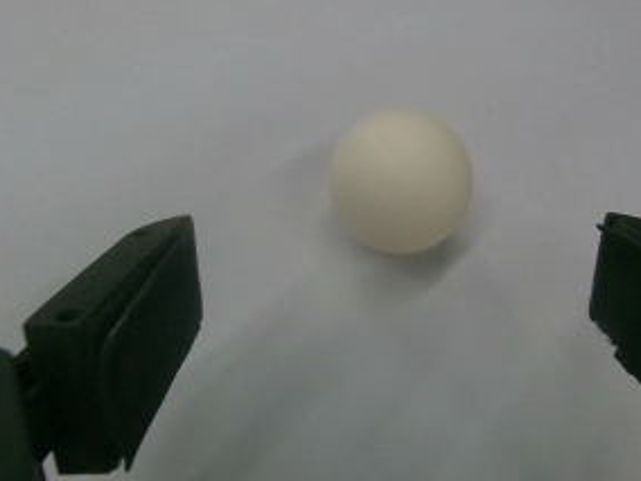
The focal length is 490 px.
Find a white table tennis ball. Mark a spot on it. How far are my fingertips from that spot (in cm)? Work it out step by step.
Where the fingertips would meet: at (389, 242), depth ≈ 11.4 cm
White table tennis ball: at (402, 172), depth ≈ 12.1 cm
Ahead = object depth - fingertip depth = 12.1 - 11.4 = 0.7 cm
Right of the fingertips ≈ 0.4 cm
Down from the fingertips ≈ -1.7 cm
Straight-line distance = √(ahead² + right² + down²) = √(0.7² + 0.4² + (-1.7)²) = 1.9 cm
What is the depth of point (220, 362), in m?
0.122
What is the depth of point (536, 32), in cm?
23.4
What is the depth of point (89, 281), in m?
0.072
